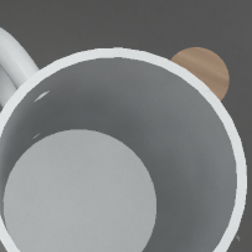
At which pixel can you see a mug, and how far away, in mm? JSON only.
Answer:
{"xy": [110, 171], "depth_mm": 300}

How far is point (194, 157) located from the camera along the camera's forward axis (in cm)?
23.3

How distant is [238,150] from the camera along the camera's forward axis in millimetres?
196

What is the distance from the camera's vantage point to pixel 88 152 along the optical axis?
301mm

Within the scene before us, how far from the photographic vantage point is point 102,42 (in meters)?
0.318

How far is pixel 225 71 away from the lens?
283 mm
